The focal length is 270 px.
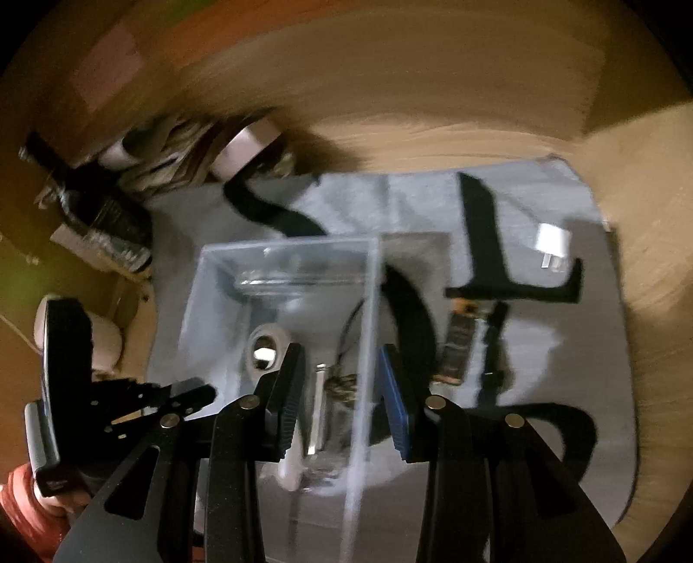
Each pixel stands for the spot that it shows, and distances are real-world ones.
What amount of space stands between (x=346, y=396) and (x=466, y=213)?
22.3 centimetres

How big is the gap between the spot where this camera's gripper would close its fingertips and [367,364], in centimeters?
3.5

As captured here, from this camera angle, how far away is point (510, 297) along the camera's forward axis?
22.1cm

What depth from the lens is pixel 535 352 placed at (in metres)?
0.193

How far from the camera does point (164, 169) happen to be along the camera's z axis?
8.92 inches

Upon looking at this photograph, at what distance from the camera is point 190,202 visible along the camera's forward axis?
26.0cm

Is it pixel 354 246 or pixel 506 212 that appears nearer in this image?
pixel 354 246

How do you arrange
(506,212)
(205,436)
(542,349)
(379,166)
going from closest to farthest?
(205,436), (542,349), (506,212), (379,166)

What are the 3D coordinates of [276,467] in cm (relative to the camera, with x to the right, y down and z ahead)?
(-5.6, 15.8, 19.1)

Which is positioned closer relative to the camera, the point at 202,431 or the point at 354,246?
the point at 202,431

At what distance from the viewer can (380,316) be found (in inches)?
9.59

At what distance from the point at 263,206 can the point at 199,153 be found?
0.342 feet

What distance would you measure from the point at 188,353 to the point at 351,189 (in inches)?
9.47

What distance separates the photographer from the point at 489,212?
0.253 metres

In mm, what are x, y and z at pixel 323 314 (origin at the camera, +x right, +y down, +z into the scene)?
(-16, 26, 255)

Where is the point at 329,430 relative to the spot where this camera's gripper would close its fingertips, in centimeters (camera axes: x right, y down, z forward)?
(-1.0, 8.2, 7.0)

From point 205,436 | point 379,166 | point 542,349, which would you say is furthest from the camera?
point 379,166

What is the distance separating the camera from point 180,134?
0.249 meters

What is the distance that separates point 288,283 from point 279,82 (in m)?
0.236

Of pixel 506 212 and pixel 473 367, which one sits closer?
pixel 473 367

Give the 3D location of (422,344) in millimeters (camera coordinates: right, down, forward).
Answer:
(73, 50, 225)

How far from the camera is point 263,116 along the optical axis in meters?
0.277

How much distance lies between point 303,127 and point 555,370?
39.6 cm

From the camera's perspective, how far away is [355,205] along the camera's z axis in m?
0.290

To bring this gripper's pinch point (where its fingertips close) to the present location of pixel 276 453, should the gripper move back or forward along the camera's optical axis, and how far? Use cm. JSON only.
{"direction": "back", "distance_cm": 6.3}

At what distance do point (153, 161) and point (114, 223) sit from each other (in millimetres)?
88

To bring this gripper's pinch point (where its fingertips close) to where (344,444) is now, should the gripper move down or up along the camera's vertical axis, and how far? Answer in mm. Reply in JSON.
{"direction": "down", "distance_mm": 93}
